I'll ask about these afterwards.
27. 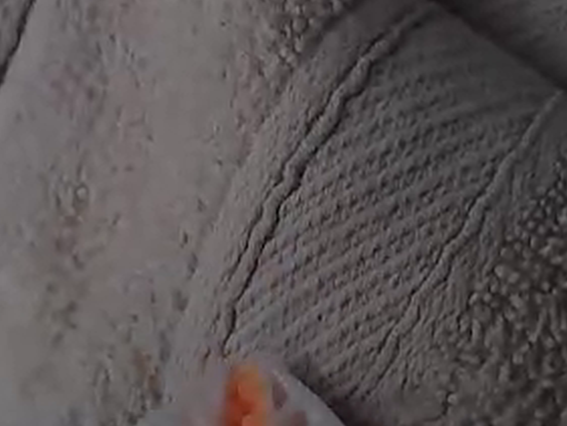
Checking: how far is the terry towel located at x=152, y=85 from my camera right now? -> 0.145 m
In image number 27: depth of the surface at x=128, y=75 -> 0.148 m
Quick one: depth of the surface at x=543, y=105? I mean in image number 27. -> 0.131 m
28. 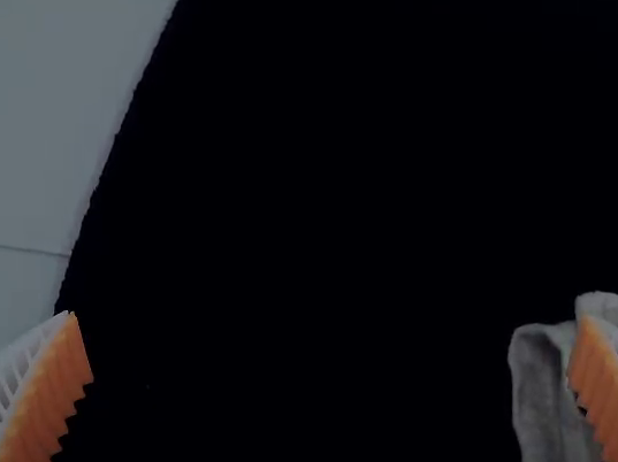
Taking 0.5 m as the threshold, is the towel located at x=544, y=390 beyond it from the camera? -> no
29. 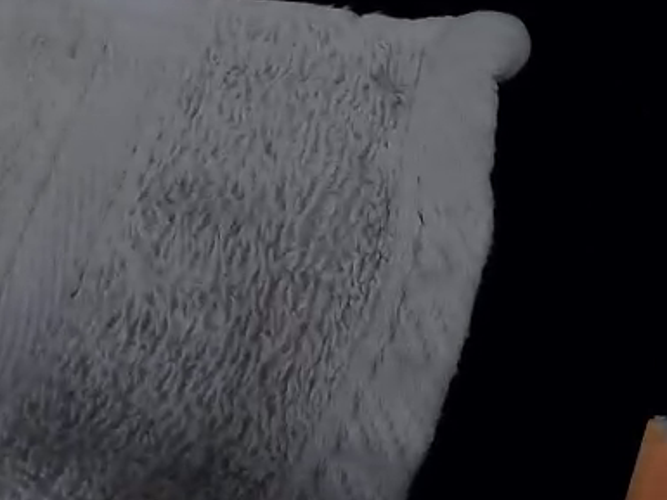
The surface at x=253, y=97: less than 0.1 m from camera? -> no
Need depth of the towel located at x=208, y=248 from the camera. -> 0.150 m
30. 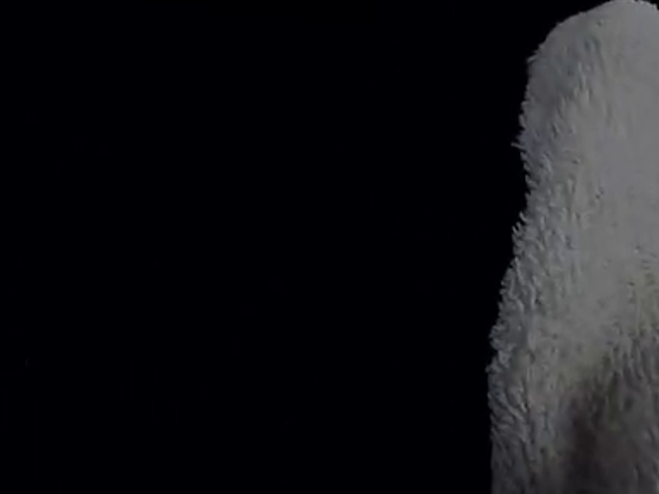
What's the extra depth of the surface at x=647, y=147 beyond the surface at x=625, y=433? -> 0.024 m
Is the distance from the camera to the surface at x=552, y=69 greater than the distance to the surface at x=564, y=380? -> yes
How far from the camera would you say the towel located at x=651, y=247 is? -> 0.151 m
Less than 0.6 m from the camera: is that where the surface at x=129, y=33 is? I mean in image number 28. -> yes
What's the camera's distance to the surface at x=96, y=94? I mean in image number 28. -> 0.347 m
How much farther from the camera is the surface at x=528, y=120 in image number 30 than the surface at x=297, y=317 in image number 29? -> 0.023 m
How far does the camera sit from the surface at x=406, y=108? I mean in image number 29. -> 0.145 m
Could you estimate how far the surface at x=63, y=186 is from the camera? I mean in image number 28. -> 0.303 m
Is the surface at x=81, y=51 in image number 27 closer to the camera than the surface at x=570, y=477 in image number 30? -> no
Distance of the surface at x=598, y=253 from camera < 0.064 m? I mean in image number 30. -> no
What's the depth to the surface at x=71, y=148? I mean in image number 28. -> 0.319 m
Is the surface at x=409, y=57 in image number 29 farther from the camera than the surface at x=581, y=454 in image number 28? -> no
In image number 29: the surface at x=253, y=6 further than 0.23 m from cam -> no
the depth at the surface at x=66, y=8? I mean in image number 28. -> 0.402 m
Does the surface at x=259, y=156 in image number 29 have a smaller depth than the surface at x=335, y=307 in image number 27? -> no
